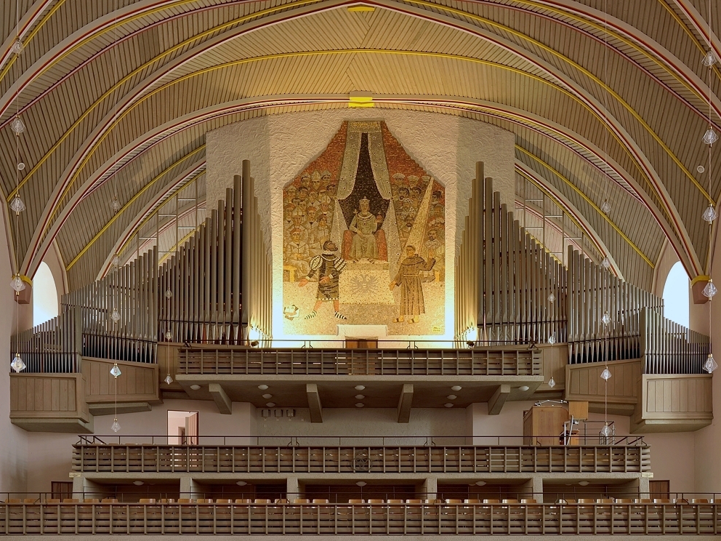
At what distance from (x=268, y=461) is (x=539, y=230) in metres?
18.3

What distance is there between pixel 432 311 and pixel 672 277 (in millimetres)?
8808

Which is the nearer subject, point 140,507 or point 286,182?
point 140,507

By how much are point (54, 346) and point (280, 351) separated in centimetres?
630

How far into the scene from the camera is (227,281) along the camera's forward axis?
37721 millimetres

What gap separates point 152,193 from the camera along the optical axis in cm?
4638

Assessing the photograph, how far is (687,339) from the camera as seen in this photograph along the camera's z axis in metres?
36.7

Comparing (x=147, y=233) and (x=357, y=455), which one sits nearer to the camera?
(x=357, y=455)

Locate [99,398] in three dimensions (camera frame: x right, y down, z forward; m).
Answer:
(-7.29, 3.58, 37.00)

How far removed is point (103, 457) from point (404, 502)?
8.19 metres

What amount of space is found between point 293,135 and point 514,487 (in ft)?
41.8

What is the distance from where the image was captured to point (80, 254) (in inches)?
1756

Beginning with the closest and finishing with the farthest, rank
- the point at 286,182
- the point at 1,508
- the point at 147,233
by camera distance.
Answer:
the point at 1,508 → the point at 286,182 → the point at 147,233

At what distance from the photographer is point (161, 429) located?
1526 inches

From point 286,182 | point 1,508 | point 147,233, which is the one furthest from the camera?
point 147,233

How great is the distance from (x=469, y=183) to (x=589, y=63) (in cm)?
624

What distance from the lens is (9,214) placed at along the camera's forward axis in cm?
3713

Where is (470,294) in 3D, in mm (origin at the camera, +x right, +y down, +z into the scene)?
(3177, 702, 38280)

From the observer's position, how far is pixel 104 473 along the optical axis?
34.8 m

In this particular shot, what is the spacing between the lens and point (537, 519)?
32.6 m

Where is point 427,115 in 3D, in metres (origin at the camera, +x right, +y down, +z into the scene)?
(2.09, -4.80, 41.25)

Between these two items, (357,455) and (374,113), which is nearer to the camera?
(357,455)

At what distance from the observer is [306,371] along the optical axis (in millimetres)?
36188
